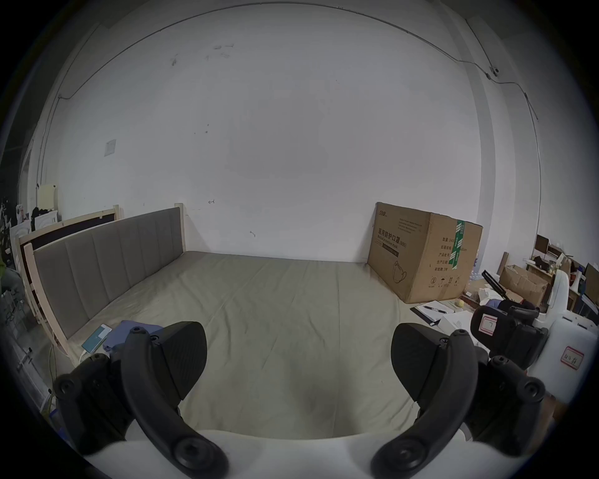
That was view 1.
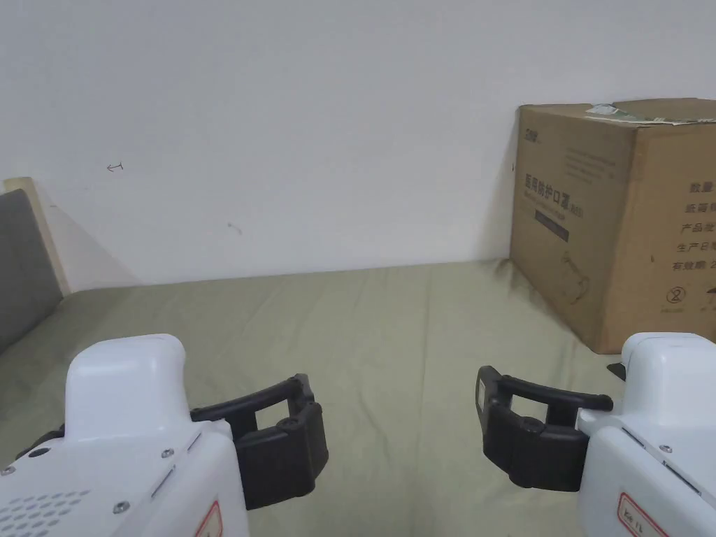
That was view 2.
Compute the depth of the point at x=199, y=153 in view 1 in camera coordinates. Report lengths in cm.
110.5 cm
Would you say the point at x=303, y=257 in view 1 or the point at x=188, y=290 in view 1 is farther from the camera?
the point at x=303, y=257 in view 1
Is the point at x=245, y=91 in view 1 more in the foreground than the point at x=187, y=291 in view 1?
nope
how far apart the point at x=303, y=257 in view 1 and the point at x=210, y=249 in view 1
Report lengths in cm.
74.5 cm
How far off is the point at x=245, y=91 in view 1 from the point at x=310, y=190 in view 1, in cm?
94.7 cm
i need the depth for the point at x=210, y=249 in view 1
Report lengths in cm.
130.1 cm
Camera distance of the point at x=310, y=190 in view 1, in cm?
123.4 cm
